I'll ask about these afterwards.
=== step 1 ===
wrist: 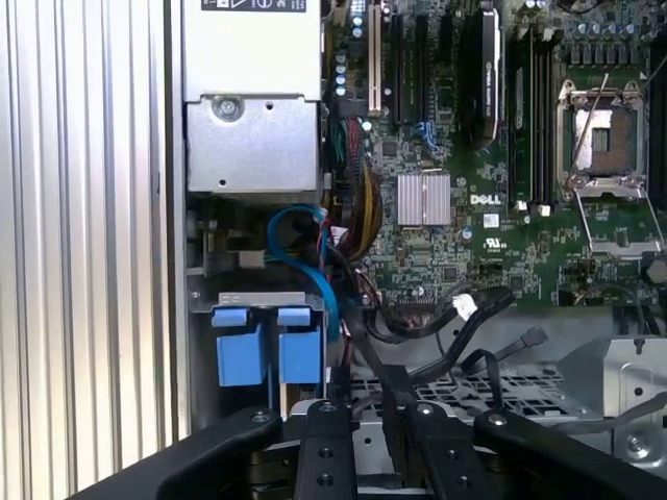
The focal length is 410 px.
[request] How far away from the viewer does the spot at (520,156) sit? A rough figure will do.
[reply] 0.33 metres
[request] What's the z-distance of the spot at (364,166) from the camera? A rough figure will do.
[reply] 0.26 metres
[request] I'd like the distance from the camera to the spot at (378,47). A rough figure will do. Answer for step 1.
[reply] 0.33 metres
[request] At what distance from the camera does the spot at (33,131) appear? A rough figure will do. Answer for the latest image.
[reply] 0.36 metres
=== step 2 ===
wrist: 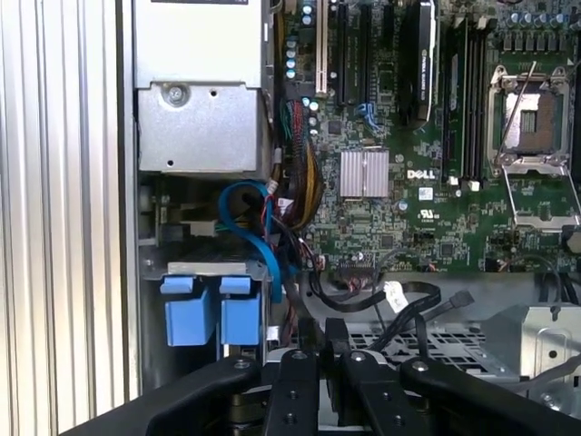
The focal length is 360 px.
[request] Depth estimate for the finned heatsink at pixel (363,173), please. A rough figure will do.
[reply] 0.33 metres
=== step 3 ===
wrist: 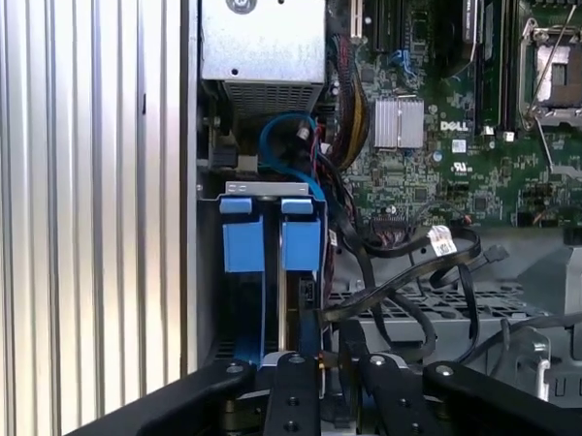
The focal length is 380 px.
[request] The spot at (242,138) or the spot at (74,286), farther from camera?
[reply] the spot at (74,286)
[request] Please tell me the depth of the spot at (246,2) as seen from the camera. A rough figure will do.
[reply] 0.19 metres
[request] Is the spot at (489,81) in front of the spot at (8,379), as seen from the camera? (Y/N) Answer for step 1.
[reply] Y
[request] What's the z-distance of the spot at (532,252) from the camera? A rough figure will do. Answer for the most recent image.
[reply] 0.37 metres
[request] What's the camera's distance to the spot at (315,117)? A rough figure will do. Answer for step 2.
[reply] 0.33 metres
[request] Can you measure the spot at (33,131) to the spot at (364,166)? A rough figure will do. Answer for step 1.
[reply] 0.30 metres
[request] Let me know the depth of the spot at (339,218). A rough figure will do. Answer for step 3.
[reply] 0.24 metres
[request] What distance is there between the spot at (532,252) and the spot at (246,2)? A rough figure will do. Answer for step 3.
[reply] 0.34 metres
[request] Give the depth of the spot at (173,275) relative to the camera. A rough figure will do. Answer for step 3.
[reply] 0.36 metres
